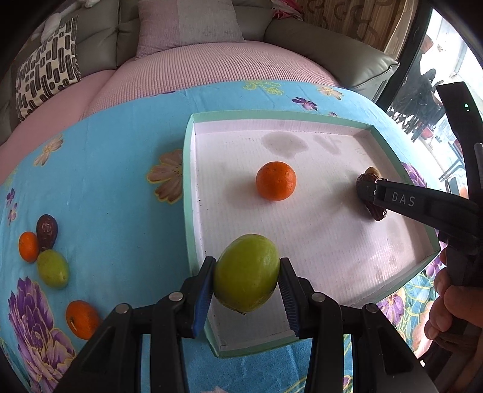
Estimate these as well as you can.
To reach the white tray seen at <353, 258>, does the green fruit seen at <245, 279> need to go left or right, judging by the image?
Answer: right
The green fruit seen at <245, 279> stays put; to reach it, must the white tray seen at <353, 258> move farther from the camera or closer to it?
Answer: closer
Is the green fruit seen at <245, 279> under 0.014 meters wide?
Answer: nope
